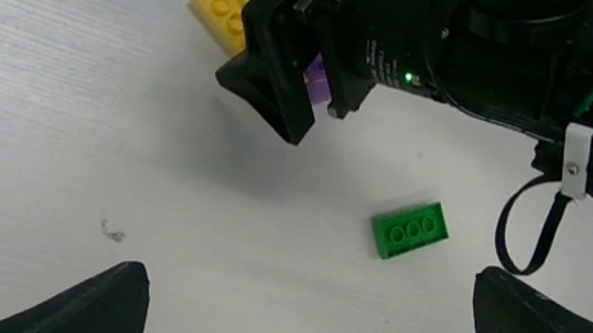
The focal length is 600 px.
Were the photo printed and hung upside down on a wall, which of the green brick @ 407,230 or the yellow lego @ 217,3 would be seen nearer the floor?
A. the yellow lego B. the green brick
A
If the robot turned its wrist camera as little as possible so that the green brick @ 407,230 ended up dead centre, would it turn right or left?
A. right B. left
A
Would a person facing the camera see the green brick @ 407,230 to the left of the yellow lego @ 217,3?
A. yes B. no
A
With y measured upward from the image's bottom edge, is the y of the yellow lego @ 217,3 less than the y of the green brick @ 407,230?
A. no B. yes
A
